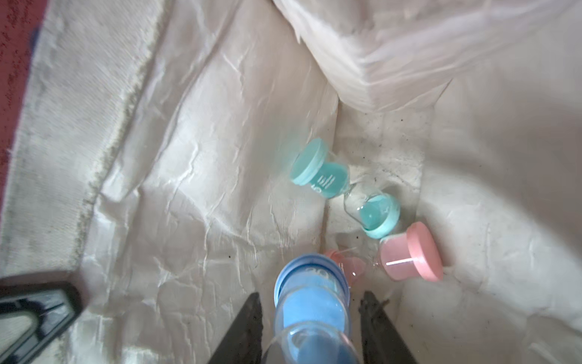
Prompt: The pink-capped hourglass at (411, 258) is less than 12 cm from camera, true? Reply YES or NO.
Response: NO.

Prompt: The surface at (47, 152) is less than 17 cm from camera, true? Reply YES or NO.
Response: YES.

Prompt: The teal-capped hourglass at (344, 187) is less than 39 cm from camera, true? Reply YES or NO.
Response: YES.

